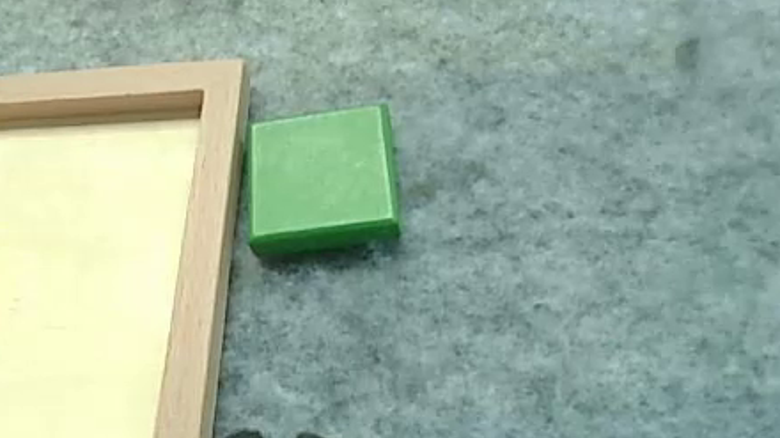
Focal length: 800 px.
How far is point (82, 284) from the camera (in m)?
0.195
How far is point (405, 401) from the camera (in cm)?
17.1
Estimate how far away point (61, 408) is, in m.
0.182
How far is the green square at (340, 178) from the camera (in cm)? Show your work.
Physical span ≈ 3.4 cm
Edges: (250, 190), (394, 171)
Apparent span = √((394 − 250)² + (190 − 171)²) = 145 px
Distance from the camera = focal length × physical span ÷ apparent span = 800 × 3.4 ÷ 145 = 18.8 cm
